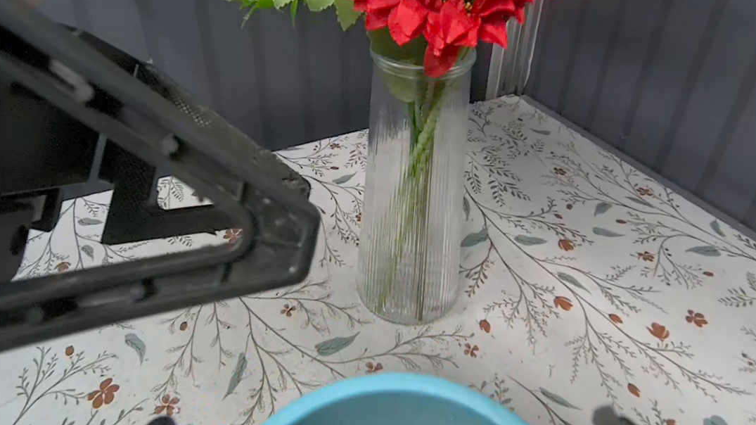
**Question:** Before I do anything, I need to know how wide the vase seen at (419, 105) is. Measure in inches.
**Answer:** about 2.8 inches

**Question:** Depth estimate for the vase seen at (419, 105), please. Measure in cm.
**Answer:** about 30.3 centimetres

